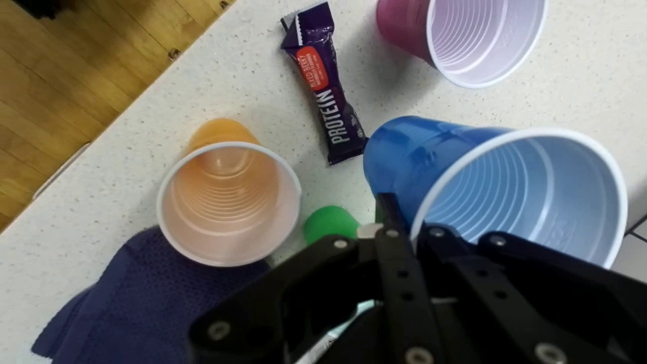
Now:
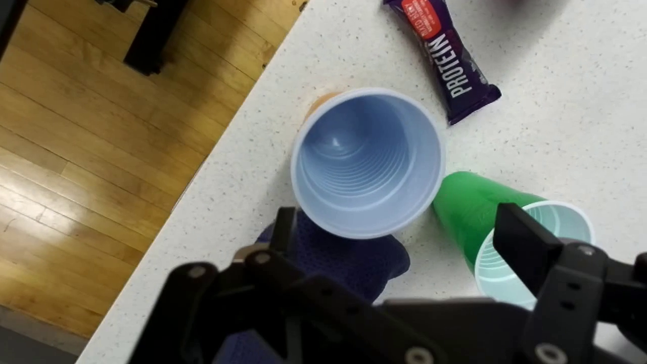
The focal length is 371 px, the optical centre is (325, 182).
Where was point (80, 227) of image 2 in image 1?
out of view
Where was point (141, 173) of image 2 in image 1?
[14, 126]
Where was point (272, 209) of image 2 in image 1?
[143, 218]
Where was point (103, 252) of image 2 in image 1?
out of view
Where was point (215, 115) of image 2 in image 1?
[117, 80]
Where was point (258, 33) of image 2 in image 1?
[180, 3]
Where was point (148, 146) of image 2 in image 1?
[28, 98]
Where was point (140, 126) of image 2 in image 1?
[20, 73]
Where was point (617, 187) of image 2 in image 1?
hidden
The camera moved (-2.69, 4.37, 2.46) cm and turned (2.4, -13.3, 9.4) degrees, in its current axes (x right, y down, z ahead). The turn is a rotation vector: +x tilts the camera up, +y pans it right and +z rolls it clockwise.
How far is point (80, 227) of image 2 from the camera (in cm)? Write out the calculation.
Match in image 1: out of view, so can't triangulate
Depth ≈ 125.8 cm
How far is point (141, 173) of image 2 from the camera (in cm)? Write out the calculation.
Match in image 1: (14, 126)
Lens distortion: small
With the camera's turn undone = (14, 126) rotated by (-2.4, 13.3, -9.4) degrees = (136, 186)
Disparity in y = 186 - 173 = 13 px
Pixels from centre = 186 - 182 = 4 px
Depth = (focal length * move down - pixels from centre * move ahead) / disparity = (371 * 4.37 - 4 * 2.46) / 13 = (1621.27 - 9.84) / 13 = 1611.43 / 13 = 124.0 cm
